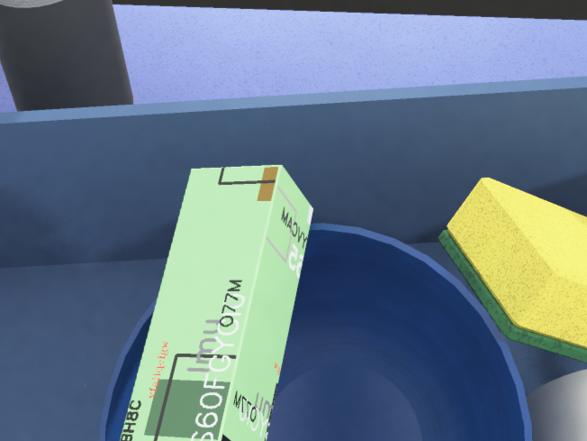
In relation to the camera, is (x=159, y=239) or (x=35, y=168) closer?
(x=35, y=168)

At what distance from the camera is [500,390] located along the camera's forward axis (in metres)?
0.498

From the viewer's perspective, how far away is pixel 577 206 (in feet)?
2.070

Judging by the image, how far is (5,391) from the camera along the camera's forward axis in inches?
23.85

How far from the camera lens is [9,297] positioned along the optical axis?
2.108 ft

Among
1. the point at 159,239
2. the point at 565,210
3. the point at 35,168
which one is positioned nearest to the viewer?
the point at 565,210

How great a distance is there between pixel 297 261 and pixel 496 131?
142mm

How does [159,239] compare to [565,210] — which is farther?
[159,239]

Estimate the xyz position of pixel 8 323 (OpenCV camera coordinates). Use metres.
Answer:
(-0.154, 0.056, 0.632)

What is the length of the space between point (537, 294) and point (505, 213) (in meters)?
0.043

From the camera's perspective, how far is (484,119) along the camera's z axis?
1.880ft

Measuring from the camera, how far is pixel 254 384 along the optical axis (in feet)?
1.506

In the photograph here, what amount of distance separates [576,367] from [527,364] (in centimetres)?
2.5

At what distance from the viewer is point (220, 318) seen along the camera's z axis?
18.06 inches

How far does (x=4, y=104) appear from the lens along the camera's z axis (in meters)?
0.738

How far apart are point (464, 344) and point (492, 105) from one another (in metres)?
0.123

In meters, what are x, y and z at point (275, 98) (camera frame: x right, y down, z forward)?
(-0.009, -0.059, 0.563)
